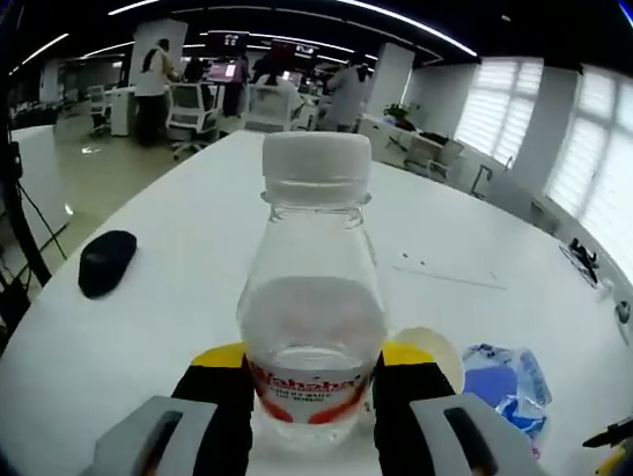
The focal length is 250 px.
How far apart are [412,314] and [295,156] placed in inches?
11.16

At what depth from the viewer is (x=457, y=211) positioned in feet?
2.203

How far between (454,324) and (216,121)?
2892 millimetres

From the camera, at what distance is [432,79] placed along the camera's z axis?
450.1 centimetres

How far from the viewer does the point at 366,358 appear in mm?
78

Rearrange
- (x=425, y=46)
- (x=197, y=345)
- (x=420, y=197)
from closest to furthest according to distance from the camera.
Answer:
(x=197, y=345) < (x=420, y=197) < (x=425, y=46)

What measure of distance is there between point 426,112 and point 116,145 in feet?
19.913

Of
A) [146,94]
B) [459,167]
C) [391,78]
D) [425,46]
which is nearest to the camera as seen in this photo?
[146,94]

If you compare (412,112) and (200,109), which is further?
(412,112)

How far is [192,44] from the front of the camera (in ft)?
8.252

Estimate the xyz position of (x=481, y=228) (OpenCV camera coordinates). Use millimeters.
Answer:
(495, -27, 613)

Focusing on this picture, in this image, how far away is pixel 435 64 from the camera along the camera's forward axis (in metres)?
4.336

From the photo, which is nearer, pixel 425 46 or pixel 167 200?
pixel 167 200

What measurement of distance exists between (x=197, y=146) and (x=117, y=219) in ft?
8.073

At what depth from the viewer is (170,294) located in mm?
223

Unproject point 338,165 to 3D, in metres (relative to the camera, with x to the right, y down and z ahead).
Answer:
(0.006, -0.020, 0.064)

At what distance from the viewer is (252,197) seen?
43.0 centimetres

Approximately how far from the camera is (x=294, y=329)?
7.3 cm

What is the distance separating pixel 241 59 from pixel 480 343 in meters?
3.528

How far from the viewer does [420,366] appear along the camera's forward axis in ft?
0.261

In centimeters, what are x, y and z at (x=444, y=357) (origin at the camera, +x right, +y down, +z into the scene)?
(9.8, 9.0, 15.2)

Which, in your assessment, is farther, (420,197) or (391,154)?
(391,154)

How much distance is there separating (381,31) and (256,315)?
574.2cm
